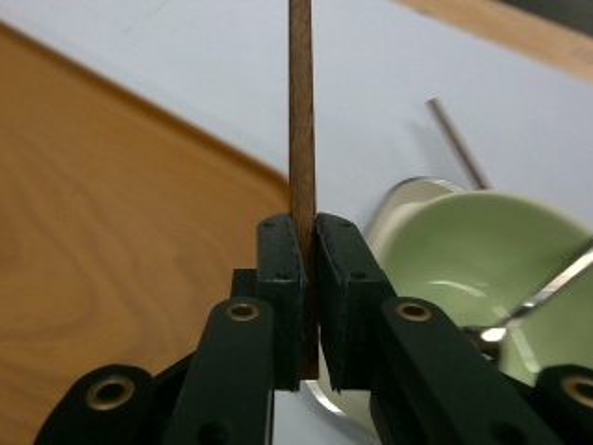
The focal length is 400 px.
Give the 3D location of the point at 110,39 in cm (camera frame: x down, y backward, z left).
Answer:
(-14.3, -30.4, 14.6)

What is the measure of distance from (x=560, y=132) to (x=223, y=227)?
257 millimetres

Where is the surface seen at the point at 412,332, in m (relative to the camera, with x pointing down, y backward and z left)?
(0.018, -0.065, -0.018)

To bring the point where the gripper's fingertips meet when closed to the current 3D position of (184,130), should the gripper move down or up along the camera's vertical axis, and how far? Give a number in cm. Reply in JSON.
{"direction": "up", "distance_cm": 6.7}

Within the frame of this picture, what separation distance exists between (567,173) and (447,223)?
151mm

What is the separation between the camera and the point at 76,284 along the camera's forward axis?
0.210 m

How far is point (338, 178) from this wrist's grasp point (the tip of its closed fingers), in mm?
160

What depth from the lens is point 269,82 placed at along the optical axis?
300 millimetres

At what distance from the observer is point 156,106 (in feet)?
0.858

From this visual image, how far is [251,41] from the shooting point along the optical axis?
1.047 ft

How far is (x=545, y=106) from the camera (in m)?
0.320

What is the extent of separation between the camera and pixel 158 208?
0.238 meters

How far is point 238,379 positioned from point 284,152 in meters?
0.227

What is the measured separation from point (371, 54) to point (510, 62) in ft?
0.379

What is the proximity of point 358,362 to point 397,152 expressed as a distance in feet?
0.737

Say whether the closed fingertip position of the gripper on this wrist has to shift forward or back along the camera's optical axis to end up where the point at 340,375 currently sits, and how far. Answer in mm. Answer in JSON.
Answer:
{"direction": "back", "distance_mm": 34}

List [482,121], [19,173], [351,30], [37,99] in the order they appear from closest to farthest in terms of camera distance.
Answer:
[19,173] → [37,99] → [482,121] → [351,30]

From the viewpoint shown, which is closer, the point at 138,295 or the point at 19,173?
the point at 138,295

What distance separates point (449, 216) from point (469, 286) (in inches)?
2.08

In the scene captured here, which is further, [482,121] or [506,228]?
[482,121]

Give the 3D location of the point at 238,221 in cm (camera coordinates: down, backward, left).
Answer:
(0.0, -24.0, 3.5)

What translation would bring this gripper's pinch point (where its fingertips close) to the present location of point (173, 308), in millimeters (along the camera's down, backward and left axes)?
(40, -98, 67)

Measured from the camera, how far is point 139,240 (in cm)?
22.7

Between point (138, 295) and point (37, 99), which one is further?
point (37, 99)

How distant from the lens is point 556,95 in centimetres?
32.7

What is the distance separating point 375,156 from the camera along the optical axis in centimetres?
27.9

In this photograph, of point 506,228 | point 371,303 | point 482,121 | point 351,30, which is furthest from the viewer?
point 351,30
